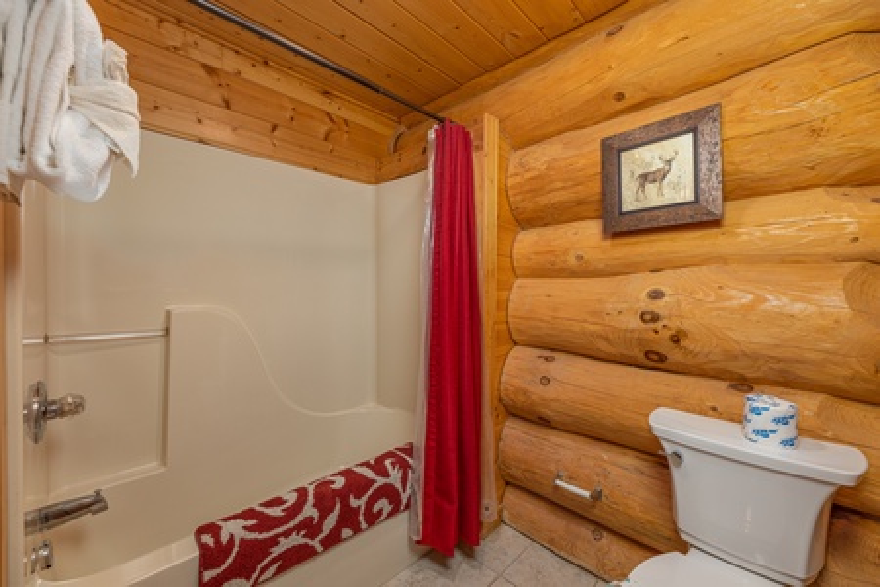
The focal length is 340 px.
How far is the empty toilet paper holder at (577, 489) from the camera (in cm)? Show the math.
Edges: (554, 480), (602, 497)
True span ≈ 21.1 cm
Span in the image = sqrt((602 - 554)^2 + (497 - 480)^2) = 51 px
Depth = focal length * true span / span in the image = 340 * 21.1 / 51 = 140.7 cm
